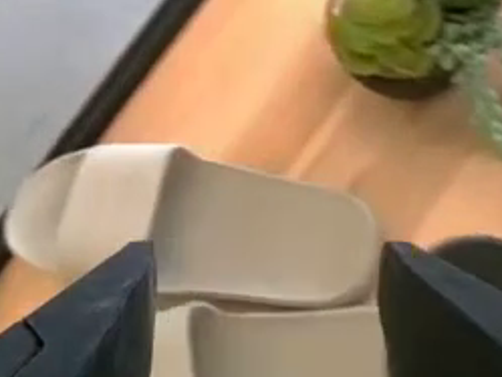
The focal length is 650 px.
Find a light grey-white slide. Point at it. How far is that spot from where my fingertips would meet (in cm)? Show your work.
Where the fingertips would meet: pixel (252, 274), depth ≈ 11.0 cm
Light grey-white slide: pixel (269, 240), depth ≈ 42.2 cm
Ahead = object depth − fingertip depth = 42.2 − 11.0 = 31.2 cm
Right of the fingertips ≈ 4.0 cm
Down from the fingertips ≈ 3.3 cm
Total distance = √(ahead² + right² + down²) = √(31.2² + 4.0² + 3.3²) = 31.6 cm
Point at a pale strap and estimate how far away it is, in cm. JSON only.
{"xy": [111, 202], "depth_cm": 42.8}
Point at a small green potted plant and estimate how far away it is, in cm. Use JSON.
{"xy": [424, 33], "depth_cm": 37.8}
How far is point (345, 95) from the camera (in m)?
0.47
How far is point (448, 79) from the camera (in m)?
0.40
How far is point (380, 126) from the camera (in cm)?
44.8
